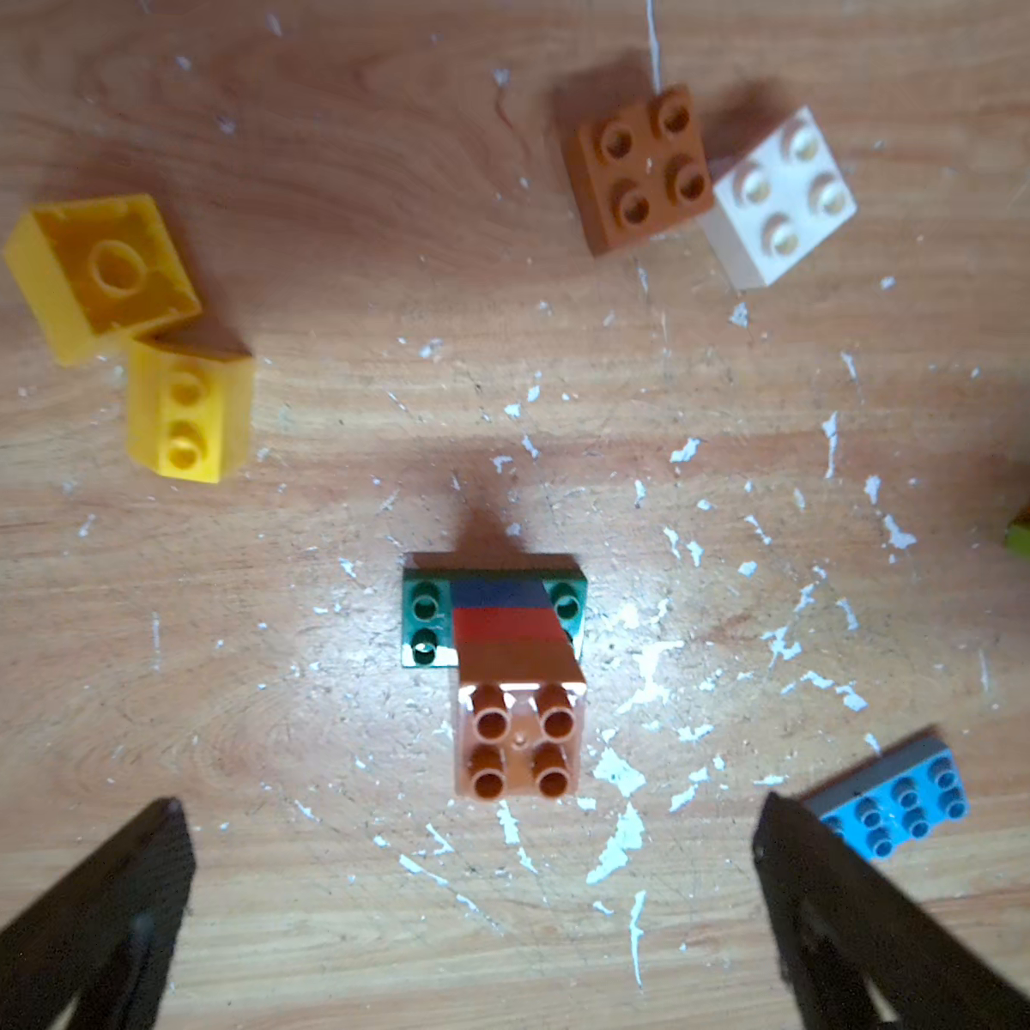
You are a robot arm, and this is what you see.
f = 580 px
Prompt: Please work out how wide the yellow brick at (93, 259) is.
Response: 41 millimetres

